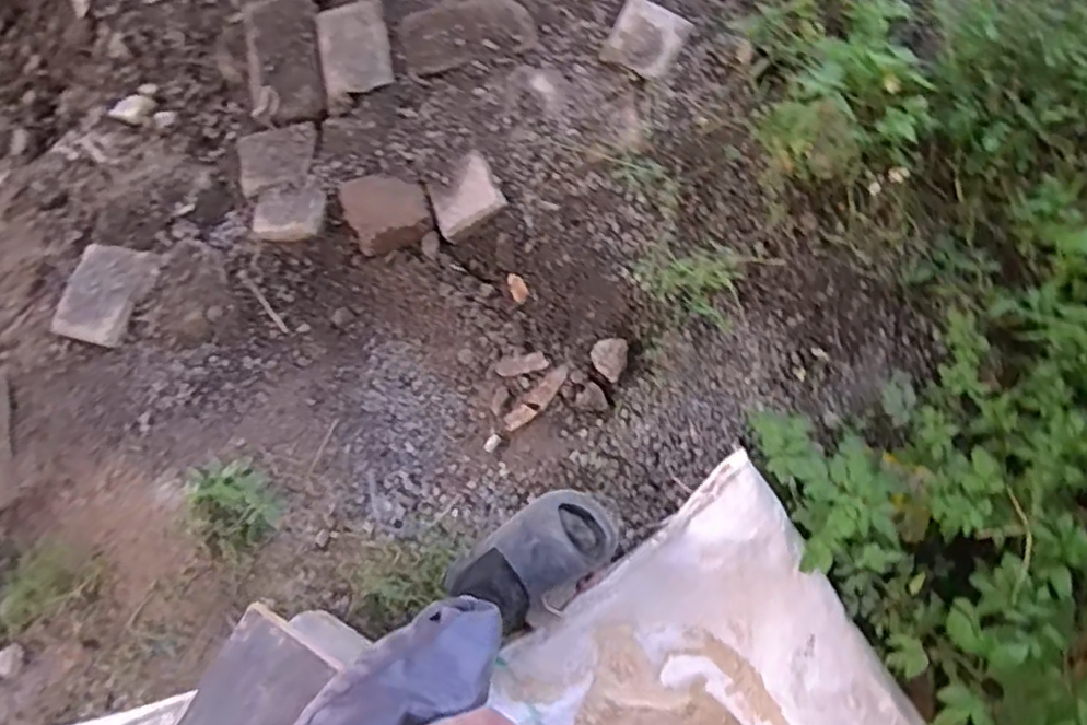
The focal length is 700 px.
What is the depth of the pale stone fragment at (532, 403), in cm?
99.7
